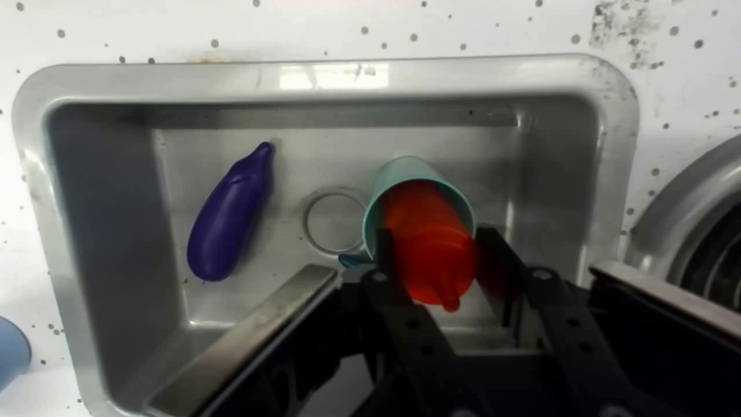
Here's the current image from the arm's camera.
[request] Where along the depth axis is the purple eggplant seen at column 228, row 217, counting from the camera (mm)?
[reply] 243
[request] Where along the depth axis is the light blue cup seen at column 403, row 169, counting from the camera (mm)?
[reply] 212
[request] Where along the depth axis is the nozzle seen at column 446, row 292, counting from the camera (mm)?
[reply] 154
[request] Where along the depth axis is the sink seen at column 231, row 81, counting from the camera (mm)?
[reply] 168
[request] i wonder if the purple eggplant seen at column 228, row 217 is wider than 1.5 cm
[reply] yes
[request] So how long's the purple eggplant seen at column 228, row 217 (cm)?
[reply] 8.8
